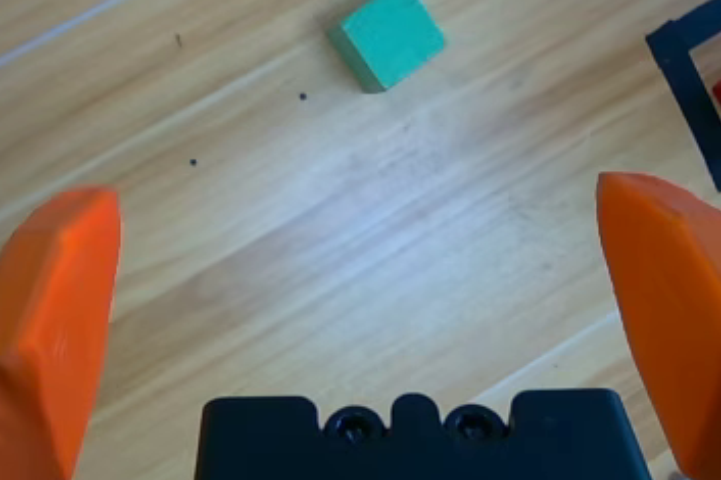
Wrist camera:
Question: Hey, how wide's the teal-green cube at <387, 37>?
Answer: About 4.5 cm, judging by the image.

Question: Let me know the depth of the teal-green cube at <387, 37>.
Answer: That's 39.1 cm.

